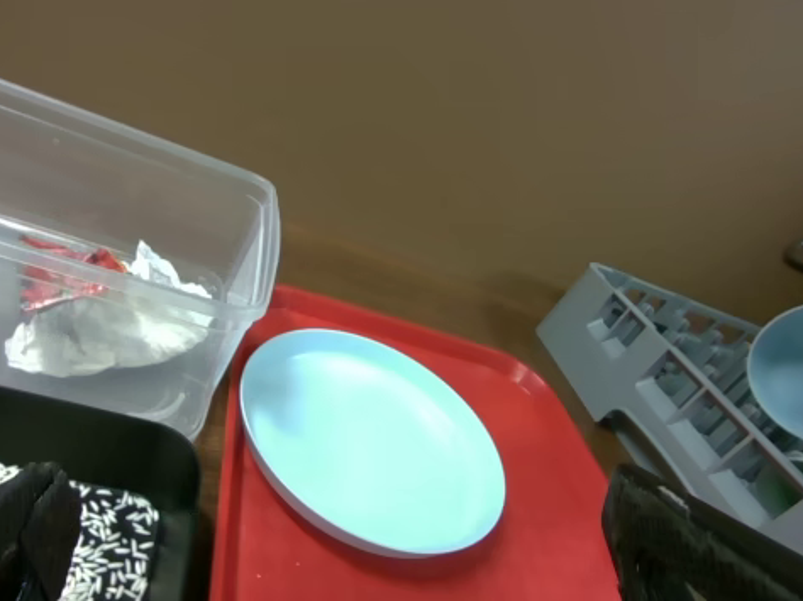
Prompt: How far to the side of the end effector does the red serving tray near column 541, row 559 lie? In cm, please.
Response: 12.5 cm right

Prompt: Still short of the blue plate near column 371, row 447 after the jaws advance 9 cm straight ahead? True or false?
Response: true

Prompt: Depth of the red serving tray near column 541, row 559 from the viewer? In cm, please.
Response: 34.2 cm

Prompt: Does the blue plate near column 371, row 447 lie left or right of the jaws?
Response: right

